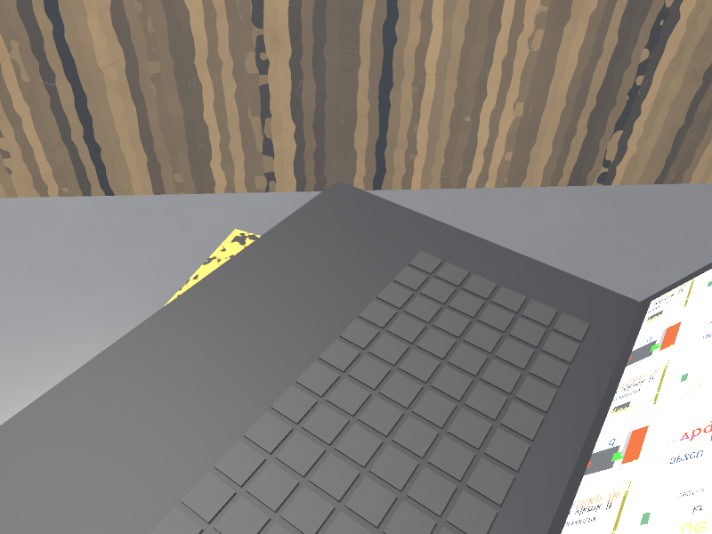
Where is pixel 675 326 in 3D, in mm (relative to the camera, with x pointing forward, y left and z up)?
(275, -159, -30)

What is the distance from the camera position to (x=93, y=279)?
13.72 inches

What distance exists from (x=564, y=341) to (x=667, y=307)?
2.24 inches

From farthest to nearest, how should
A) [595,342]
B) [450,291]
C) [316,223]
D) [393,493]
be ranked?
[316,223] → [450,291] → [595,342] → [393,493]

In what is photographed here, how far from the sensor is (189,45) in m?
0.43

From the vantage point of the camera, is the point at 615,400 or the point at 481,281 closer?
the point at 615,400

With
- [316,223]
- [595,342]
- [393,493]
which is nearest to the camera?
[393,493]

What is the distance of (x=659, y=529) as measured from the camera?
17.8 cm

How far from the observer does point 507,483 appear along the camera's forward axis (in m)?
0.24

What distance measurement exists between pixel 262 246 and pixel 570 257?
21.1cm

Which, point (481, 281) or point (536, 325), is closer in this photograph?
point (536, 325)

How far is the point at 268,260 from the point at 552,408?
187 mm

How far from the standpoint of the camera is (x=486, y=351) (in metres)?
0.30

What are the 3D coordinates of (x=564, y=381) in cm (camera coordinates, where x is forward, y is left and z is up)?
(28.6, -10.8, -5.9)

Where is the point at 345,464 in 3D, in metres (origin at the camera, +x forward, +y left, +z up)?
(0.245, 0.005, -0.088)

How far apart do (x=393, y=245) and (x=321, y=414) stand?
140 millimetres

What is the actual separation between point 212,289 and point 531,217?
242mm

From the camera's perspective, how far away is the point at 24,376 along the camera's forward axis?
0.29m

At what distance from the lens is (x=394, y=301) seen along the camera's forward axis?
32.5cm

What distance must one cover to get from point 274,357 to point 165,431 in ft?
0.21

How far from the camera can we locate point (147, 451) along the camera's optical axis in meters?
0.25

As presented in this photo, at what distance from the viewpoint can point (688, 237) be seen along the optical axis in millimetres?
407

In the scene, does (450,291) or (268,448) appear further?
(450,291)
